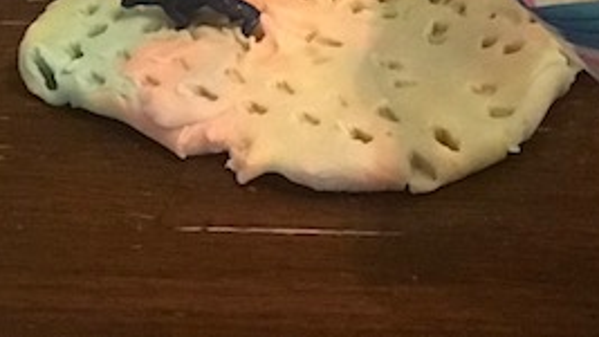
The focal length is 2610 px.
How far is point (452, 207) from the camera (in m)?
0.91
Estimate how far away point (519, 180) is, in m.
0.93
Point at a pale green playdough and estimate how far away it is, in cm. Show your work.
Position in the image: (324, 46)
Endpoints: (19, 64), (553, 37)
Size in pixels = sqrt((553 - 19)^2 + (64 - 37)^2) = 535 px
Physical size ≈ 20.0 cm
Depth = focal length * physical size / size in pixels = 2610 * 20.0 / 535 = 97.6 cm
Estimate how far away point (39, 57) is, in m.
0.99
